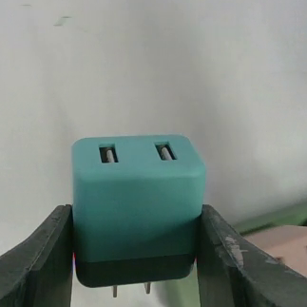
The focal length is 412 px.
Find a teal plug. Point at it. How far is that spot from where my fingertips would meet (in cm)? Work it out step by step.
Where the fingertips would meet: at (138, 215), depth ≈ 14.9 cm
Teal plug: at (138, 205), depth ≈ 12.2 cm
Forward = object depth − fingertip depth = 12.2 − 14.9 = -2.7 cm
Right of the fingertips ≈ 0.0 cm
Down from the fingertips ≈ -0.6 cm
Straight-line distance = √(forward² + right² + down²) = √((-2.7)² + 0.0² + (-0.6)²) = 2.8 cm
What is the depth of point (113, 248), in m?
0.127
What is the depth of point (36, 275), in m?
0.087
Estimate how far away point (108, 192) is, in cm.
11.9
